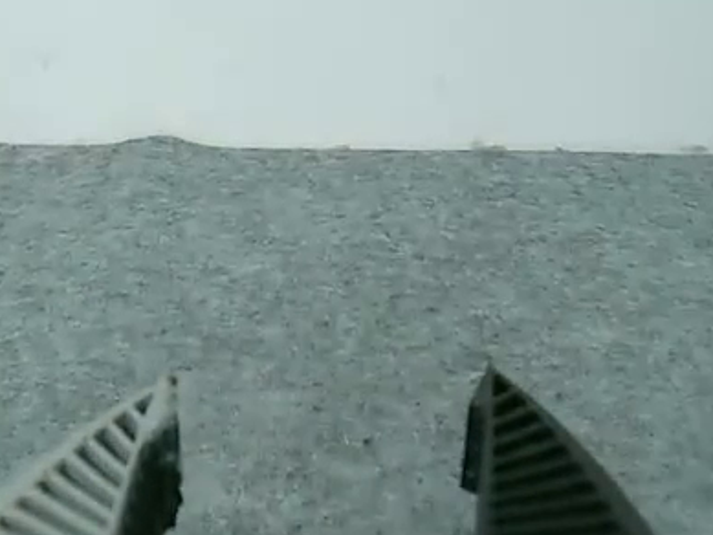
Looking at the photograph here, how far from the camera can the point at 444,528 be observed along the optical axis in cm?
27.6

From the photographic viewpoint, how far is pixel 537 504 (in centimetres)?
10.2

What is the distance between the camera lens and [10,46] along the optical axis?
0.421 meters

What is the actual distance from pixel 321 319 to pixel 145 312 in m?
0.076

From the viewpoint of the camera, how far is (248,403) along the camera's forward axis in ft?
1.025

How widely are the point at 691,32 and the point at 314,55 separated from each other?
20.1 cm

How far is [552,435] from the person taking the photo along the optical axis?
11.5cm

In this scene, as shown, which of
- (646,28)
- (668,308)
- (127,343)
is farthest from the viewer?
(646,28)

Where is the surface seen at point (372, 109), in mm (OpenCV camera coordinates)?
(9, -90, 471)

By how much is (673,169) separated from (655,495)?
0.241 metres

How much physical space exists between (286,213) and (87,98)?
0.134 metres

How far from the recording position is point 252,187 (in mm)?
431

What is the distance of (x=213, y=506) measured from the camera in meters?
0.275

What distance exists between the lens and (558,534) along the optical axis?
0.318 ft

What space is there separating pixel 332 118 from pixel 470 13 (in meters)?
0.092

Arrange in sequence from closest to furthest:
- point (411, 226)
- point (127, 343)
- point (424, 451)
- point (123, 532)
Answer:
point (123, 532), point (424, 451), point (127, 343), point (411, 226)

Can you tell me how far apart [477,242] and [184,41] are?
0.613ft

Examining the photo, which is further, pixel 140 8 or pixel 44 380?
pixel 140 8

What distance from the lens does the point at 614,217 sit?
436 millimetres

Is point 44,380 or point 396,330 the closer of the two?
point 44,380

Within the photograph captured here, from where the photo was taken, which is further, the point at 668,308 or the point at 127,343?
the point at 668,308

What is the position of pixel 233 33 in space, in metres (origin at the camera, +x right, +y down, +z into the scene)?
(-0.065, -0.124, 0.434)

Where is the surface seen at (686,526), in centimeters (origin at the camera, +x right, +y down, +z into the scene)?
(10.6, 8.4, 28.3)
